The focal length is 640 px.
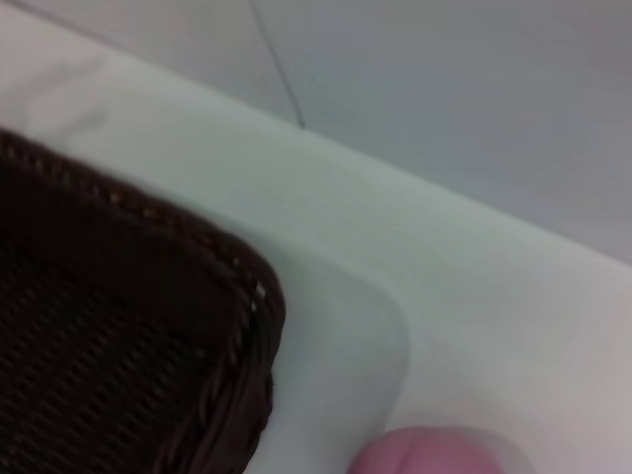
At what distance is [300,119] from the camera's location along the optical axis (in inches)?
17.15

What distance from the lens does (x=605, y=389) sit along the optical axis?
0.325 metres

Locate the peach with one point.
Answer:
(431,459)

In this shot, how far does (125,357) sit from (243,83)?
0.651 ft

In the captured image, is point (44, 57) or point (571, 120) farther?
point (44, 57)

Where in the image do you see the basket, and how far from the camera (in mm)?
(136, 328), 371 mm

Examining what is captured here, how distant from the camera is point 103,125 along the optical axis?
497mm

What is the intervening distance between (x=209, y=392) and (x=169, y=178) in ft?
0.832

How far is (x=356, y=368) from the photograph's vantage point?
35.5cm

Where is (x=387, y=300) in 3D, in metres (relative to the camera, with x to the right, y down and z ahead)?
(0.042, 0.037, 0.373)

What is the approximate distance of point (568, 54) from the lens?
0.275 metres

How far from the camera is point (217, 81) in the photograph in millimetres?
459

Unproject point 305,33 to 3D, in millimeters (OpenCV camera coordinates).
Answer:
(-6, -113, 356)

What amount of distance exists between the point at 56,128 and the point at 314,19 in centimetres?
26.6

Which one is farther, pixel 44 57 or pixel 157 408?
pixel 44 57

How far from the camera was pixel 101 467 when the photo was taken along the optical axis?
0.336 metres

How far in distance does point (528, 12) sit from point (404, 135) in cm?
12.5

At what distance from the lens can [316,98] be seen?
40.4cm

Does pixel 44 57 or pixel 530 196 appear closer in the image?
pixel 530 196
